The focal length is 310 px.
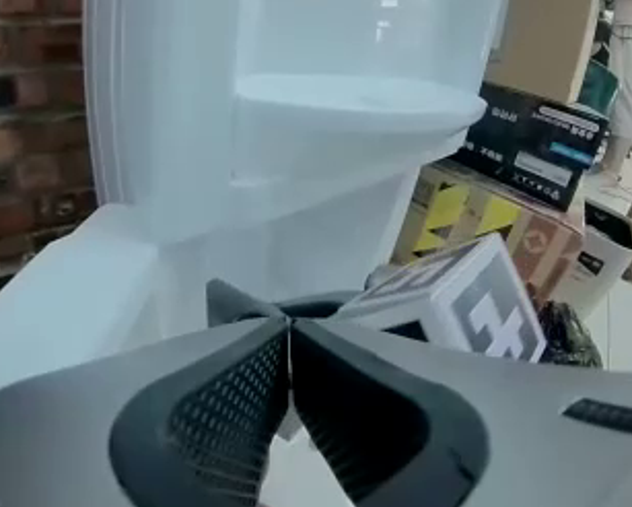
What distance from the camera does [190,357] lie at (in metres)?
0.084

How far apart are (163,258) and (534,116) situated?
515mm

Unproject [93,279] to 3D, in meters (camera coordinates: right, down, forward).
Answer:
(-0.075, 0.013, 0.096)

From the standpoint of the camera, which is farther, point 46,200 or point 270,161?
point 46,200

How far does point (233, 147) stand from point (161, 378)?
0.254ft

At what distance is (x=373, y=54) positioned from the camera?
17.0 centimetres

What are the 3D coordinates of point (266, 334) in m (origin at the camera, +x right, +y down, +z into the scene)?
(-0.015, 0.026, 0.100)

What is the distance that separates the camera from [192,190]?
4.19 inches

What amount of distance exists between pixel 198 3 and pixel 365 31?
0.126m

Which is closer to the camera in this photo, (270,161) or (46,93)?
(270,161)

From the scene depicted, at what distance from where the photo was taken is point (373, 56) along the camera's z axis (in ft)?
0.562

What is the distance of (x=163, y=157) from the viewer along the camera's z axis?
9.3 cm

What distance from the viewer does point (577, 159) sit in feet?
1.238

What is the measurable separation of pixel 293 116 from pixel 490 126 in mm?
469

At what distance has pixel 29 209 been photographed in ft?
1.060

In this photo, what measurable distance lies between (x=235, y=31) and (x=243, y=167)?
0.051 m

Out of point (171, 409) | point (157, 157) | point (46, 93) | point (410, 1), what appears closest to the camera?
point (171, 409)

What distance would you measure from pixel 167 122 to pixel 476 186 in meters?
0.485

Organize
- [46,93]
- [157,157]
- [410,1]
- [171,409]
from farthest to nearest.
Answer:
[46,93]
[410,1]
[157,157]
[171,409]

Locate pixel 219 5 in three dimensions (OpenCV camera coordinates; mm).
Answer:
(-30, -73, 71)

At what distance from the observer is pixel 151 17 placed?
0.065 m

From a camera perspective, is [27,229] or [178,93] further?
[27,229]

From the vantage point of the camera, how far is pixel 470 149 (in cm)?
48.6
